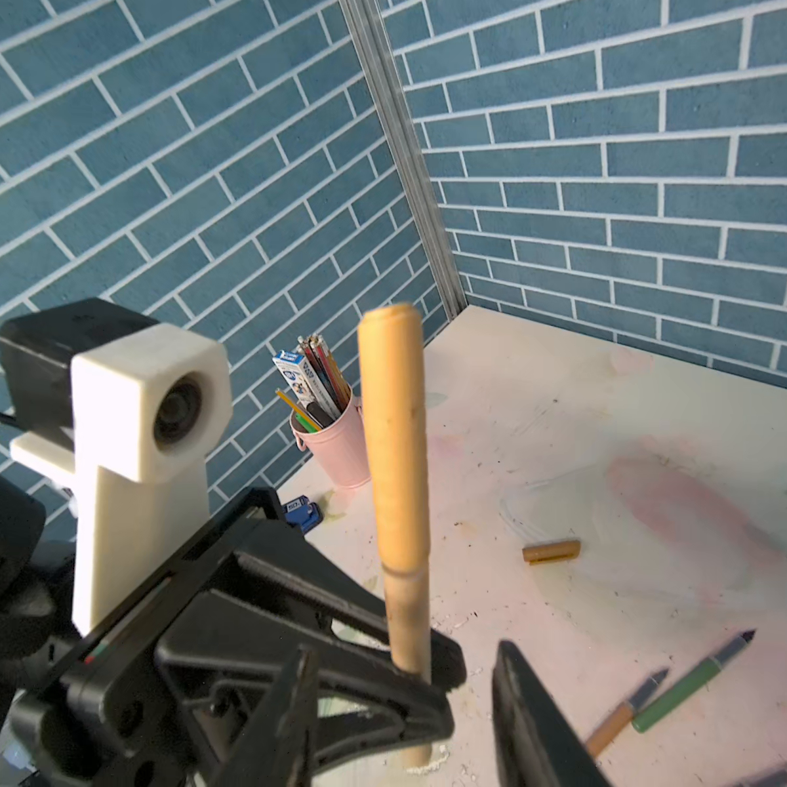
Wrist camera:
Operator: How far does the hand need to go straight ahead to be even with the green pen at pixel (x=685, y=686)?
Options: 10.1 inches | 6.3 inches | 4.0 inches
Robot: 6.3 inches
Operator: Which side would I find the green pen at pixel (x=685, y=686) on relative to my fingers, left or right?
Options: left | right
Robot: right
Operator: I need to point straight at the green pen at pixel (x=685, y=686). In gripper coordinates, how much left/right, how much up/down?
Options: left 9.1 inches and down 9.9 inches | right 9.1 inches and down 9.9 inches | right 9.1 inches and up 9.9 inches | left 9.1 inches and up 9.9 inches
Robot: right 9.1 inches and down 9.9 inches
